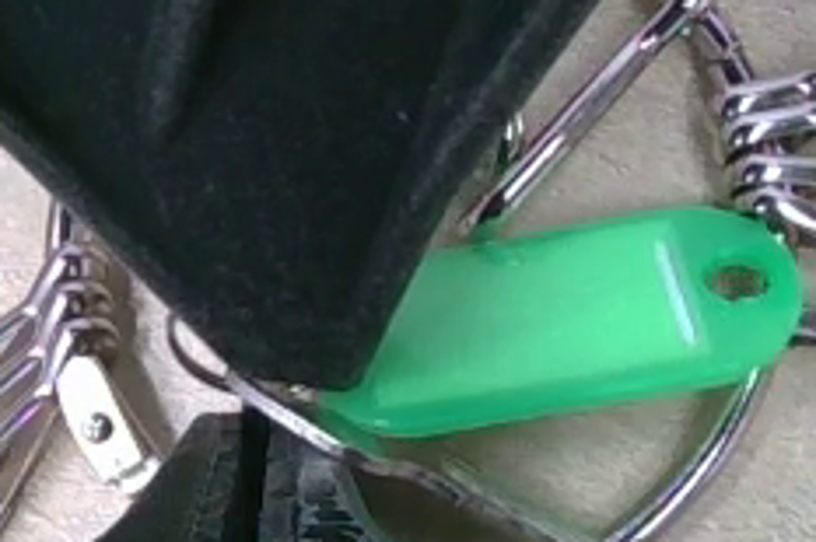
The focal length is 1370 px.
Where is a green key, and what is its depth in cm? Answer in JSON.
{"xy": [663, 298], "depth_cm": 12.8}
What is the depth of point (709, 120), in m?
0.15
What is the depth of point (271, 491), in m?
0.12
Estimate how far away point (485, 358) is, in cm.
13.2
